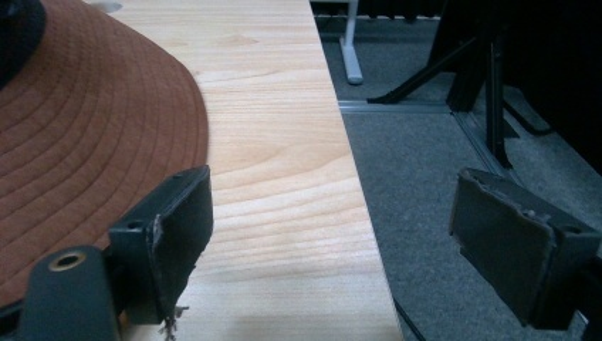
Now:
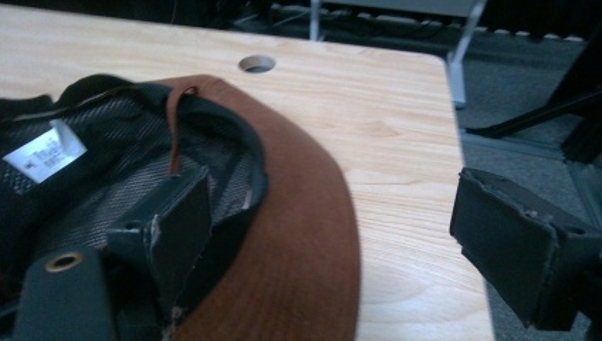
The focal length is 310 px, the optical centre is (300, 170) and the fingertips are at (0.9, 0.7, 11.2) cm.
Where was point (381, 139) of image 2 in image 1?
[238, 47]
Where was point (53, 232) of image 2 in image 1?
out of view
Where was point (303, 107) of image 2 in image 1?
[152, 33]
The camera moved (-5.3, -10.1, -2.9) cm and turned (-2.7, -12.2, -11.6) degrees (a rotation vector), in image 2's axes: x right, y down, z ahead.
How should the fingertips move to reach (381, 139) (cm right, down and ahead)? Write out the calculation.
Match in image 1: (238, 47)
Lens distortion: small
With the camera's turn undone = (238, 47) rotated by (2.7, 12.2, 11.6) degrees = (331, 28)
Disparity in y = 28 - 139 = -111 px
Pixels from centre = 28 - 170 = -142 px
Depth = (focal length * move down - pixels from centre * move ahead) / disparity = (310 * (-10.1) - (-142) * (-2.9)) / (-111) = (-3131 - 411.8) / (-111) = -3542.8 / (-111) = 31.9 cm
Right of the camera = (x - centre x) * depth / focal length = (381 - 300) * 31.9 / 310 = 8.3 cm
Down from the camera = (y - centre y) * depth / focal length = (139 - 170) * 31.9 / 310 = -3.2 cm
Offset = (right, down, depth) - fingertips = (8.3, -3.2, 31.9) - (0.9, 0.7, 11.2) = (7.4, -3.9, 20.7) cm
Between the fingers? no
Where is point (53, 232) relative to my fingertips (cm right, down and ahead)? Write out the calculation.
Match in image 1: out of view, so can't triangulate
Depth by eye ~ 23.0 cm
Right of the camera ~ -18.6 cm
Down from the camera ~ 4.7 cm
Offset = (right, down, depth) - fingertips = (-18.6, 4.7, 23.0) - (0.9, 0.7, 11.2) = (-19.5, 4.0, 11.8) cm
Between the fingers? no
